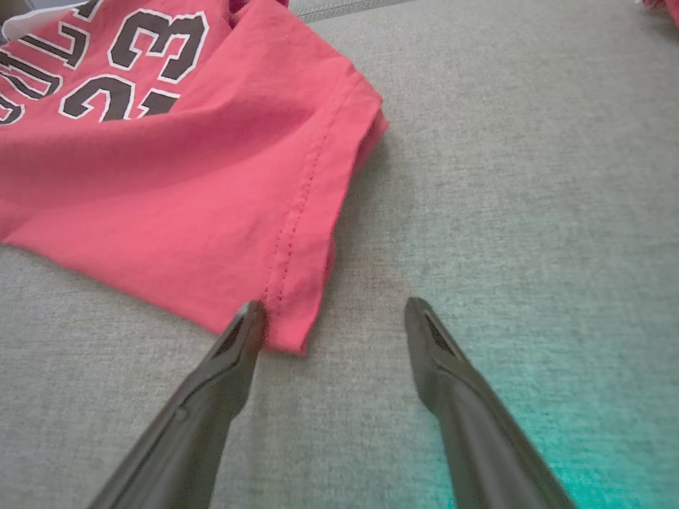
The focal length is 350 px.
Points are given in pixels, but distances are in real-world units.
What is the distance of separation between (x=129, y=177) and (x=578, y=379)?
18.0cm

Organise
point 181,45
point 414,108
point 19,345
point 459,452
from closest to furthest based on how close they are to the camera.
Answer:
point 459,452 → point 19,345 → point 414,108 → point 181,45

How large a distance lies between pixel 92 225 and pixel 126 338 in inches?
2.49

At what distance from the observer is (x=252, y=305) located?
100 mm

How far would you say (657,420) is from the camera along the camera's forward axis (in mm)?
74

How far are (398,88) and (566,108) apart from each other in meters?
0.07

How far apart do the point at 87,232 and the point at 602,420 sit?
7.28 inches

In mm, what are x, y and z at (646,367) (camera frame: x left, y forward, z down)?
(-74, 81, 27)

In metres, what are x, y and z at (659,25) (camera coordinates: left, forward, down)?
(-0.159, 0.175, -0.114)

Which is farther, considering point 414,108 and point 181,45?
point 181,45

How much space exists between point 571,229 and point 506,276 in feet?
0.09

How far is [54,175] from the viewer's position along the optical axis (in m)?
0.16

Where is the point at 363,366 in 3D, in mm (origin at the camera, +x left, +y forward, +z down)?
(-6, 93, 31)

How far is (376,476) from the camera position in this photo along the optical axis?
0.08 meters

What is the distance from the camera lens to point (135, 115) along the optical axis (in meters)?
0.19

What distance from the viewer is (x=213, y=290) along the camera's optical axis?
0.11 m

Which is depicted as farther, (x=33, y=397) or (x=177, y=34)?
(x=177, y=34)

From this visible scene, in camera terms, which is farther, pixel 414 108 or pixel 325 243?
pixel 414 108

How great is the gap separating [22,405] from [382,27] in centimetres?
26.9

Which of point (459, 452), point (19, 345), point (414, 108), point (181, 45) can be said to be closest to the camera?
point (459, 452)

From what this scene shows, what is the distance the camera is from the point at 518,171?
125 millimetres

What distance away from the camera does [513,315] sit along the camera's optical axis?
0.09 metres

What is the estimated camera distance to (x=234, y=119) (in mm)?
145
